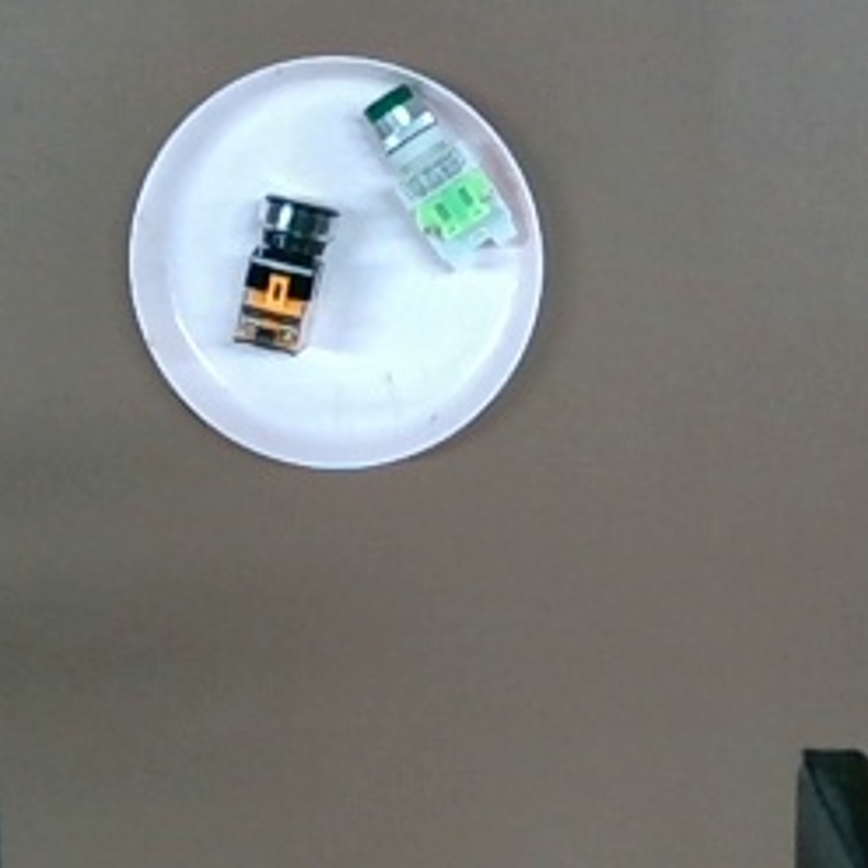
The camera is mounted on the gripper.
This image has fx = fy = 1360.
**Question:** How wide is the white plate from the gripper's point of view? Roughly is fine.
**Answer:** Probably around 18 cm.

